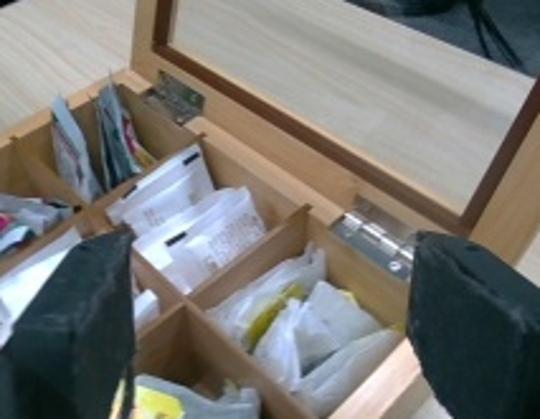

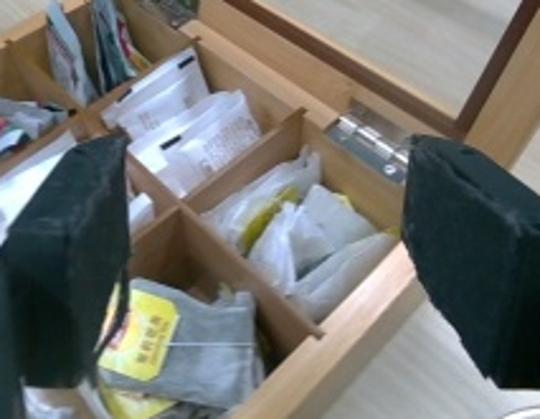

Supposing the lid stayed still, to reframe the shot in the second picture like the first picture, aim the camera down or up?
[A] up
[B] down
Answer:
A
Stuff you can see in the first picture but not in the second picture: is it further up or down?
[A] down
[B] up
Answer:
B
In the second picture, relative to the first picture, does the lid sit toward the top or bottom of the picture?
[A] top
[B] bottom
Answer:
A
